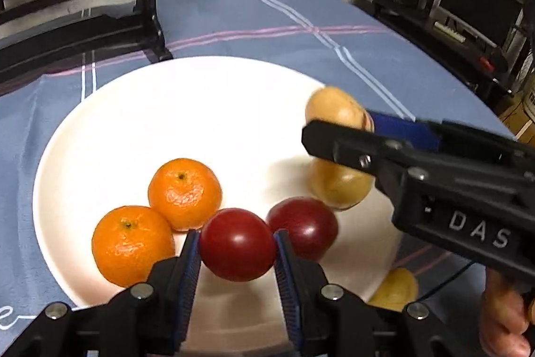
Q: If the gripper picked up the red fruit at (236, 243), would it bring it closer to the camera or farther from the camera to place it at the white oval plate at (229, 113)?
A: Farther.
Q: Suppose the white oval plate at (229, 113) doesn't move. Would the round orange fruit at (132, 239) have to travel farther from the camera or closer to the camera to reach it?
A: Farther.
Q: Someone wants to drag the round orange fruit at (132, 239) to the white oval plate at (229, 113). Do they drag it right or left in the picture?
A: Right.
